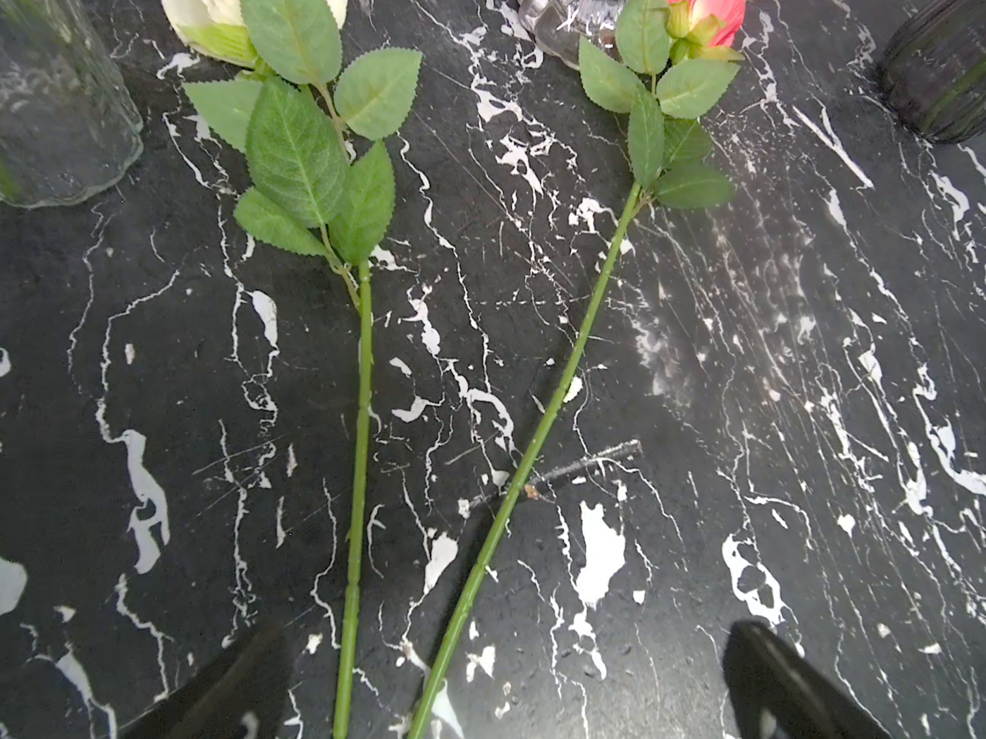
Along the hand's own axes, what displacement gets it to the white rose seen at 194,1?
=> 145 millimeters left, 136 millimeters up and 205 millimeters forward
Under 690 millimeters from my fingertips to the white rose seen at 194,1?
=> Yep
